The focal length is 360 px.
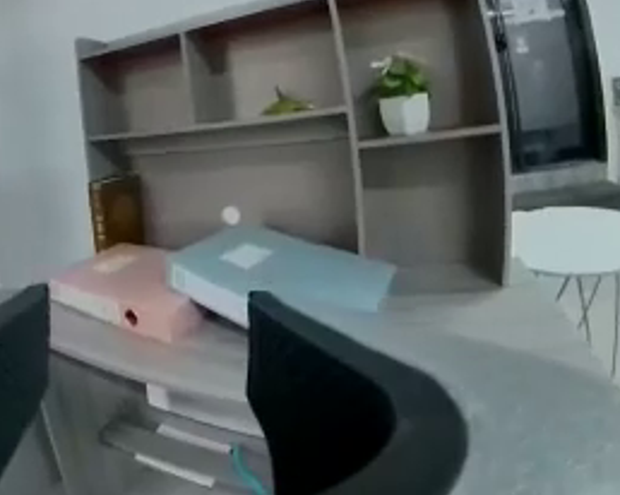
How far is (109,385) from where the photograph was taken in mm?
877

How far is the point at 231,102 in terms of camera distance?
787 millimetres

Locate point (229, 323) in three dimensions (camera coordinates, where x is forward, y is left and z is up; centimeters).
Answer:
(64.0, 12.9, -13.2)

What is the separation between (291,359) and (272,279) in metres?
0.505

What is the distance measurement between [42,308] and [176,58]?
0.862 metres

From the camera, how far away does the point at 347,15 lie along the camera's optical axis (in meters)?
0.691

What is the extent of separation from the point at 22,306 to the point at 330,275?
22.57 inches

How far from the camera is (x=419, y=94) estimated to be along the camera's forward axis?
651 millimetres

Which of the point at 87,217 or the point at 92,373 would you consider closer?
the point at 92,373

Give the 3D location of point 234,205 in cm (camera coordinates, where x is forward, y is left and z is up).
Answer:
(87.2, 17.5, 9.6)

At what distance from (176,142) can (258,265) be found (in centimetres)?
41.4

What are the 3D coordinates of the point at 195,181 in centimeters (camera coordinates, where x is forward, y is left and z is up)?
(86.8, 27.3, 15.5)

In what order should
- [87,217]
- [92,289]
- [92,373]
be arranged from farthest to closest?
[87,217], [92,373], [92,289]

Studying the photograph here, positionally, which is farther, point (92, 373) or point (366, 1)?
point (92, 373)

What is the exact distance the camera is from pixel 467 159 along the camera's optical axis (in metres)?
0.765

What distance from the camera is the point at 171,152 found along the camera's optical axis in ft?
2.787

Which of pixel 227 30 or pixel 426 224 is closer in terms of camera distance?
pixel 227 30

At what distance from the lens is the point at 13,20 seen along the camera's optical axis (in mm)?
783

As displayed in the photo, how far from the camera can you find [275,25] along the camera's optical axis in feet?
2.332

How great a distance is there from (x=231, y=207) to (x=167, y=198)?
18.2 cm

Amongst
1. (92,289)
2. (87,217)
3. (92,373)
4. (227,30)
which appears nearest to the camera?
(92,289)

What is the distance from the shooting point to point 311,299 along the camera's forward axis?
0.564 meters

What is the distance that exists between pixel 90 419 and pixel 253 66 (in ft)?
3.126
